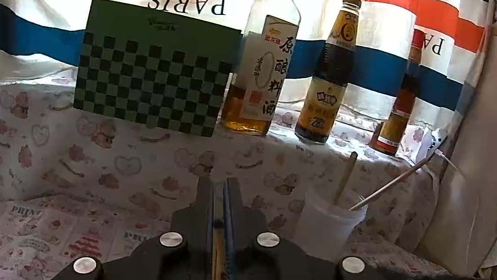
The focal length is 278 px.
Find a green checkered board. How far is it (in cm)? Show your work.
Pixel: (154, 74)
Endpoints: (140, 124), (169, 12)
Size in the image = sqrt((169 - 140)^2 + (124 - 12)^2) = 116 px
True size: about 13.2 cm
Depth = focal length * true size / size in the image = 278 * 13.2 / 116 = 31.6 cm
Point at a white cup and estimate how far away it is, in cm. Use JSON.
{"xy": [326, 234], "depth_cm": 33.1}
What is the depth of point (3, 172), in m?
0.327
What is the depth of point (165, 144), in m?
0.347
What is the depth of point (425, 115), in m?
0.439
